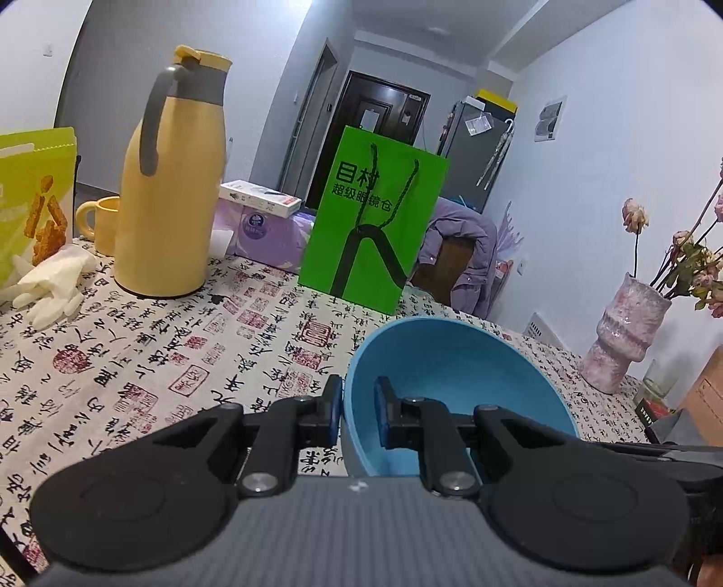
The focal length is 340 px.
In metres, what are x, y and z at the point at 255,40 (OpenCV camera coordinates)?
(-0.875, -2.188, 2.116)

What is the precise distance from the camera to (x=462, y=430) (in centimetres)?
9.3

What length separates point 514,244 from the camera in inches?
83.07

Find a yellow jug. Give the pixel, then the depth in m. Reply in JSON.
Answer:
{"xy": [172, 194], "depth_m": 0.342}

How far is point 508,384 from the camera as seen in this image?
0.213m

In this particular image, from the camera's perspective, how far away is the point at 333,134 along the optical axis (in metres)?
4.535

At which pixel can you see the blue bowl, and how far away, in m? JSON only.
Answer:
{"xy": [452, 375], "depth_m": 0.222}

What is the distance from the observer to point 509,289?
2.003m

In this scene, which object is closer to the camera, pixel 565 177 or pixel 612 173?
pixel 612 173

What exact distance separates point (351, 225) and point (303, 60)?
9.688 ft

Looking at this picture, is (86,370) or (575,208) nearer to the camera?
(86,370)

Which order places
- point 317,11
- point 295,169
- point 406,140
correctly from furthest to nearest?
point 406,140, point 295,169, point 317,11

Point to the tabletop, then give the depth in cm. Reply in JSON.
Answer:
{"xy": [158, 361], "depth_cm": 29.9}

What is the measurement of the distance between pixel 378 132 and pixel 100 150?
370.7 centimetres

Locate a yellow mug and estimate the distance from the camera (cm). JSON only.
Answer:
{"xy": [102, 221], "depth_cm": 41.3}

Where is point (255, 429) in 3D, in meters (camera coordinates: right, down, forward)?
(-0.031, 0.038, 0.092)

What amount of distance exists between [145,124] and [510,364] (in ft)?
1.321

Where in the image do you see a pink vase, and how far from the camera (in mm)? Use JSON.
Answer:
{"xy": [628, 334], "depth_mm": 523}

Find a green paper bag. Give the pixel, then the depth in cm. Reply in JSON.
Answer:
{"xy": [375, 217], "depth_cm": 52.8}

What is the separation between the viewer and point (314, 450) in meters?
0.275

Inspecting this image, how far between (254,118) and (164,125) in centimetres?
256.4

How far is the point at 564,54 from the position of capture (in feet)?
5.709

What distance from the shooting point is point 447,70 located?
3942 millimetres
